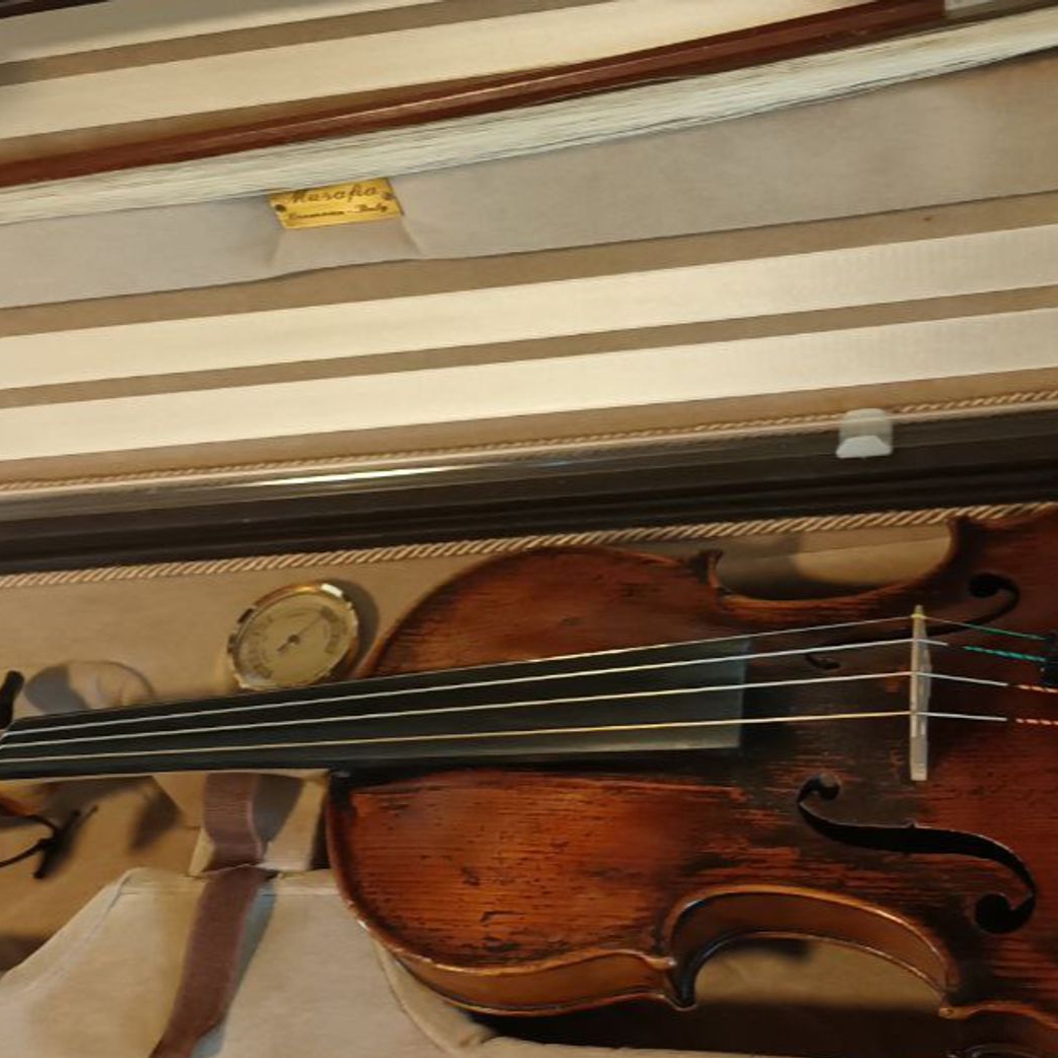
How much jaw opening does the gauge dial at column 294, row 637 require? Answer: I'd put it at 54 millimeters.
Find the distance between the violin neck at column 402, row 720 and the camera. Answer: Approximately 515 millimeters.
